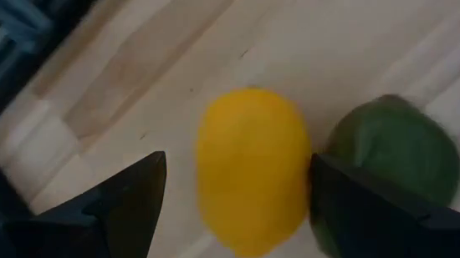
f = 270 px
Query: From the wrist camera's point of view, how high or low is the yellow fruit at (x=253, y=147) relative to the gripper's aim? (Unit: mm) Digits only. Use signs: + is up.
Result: 7
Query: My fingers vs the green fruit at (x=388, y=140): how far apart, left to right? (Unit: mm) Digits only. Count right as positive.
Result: 54
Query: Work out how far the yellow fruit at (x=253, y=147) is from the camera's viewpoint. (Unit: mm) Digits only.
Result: 111
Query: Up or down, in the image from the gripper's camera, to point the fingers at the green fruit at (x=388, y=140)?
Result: up
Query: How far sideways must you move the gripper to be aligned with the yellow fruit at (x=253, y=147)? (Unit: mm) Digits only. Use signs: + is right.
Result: 4
